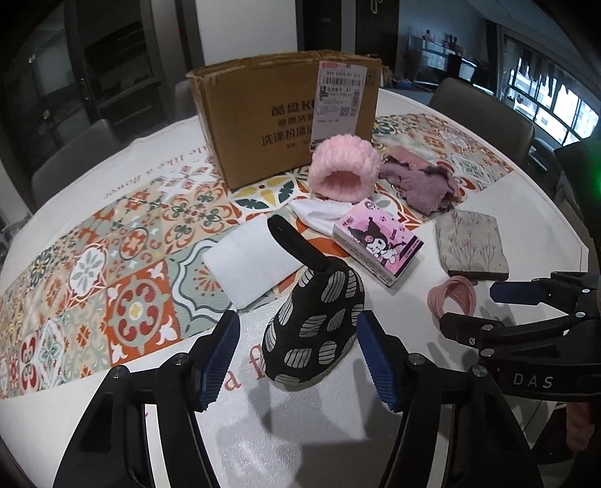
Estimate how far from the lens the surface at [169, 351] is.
16.2 centimeters

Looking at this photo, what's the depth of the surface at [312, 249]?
10.7 centimeters

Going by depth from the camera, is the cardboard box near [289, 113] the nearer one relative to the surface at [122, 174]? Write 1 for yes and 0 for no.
1

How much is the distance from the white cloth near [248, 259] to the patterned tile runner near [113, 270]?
17.8 centimeters

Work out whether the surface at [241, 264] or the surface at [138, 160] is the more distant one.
the surface at [138, 160]

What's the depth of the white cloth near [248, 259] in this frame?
21.0 centimeters

